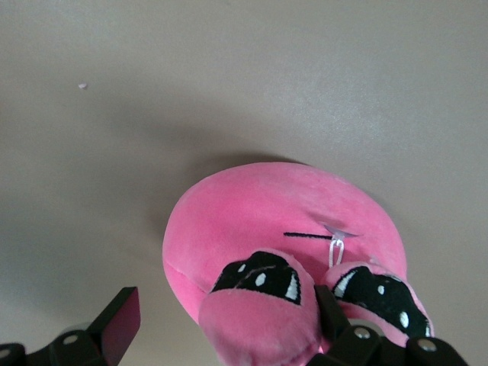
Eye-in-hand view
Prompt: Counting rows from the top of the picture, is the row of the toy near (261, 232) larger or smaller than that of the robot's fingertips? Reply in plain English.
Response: The row number is smaller for the toy near (261, 232).

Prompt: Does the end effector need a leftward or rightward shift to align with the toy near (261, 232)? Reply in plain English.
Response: Hmm, right.

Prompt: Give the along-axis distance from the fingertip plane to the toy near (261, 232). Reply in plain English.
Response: About 0.014 m, forward only.

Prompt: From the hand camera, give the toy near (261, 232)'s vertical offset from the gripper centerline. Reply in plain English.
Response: I'd say 0.030 m up.

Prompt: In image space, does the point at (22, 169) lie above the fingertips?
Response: Yes.

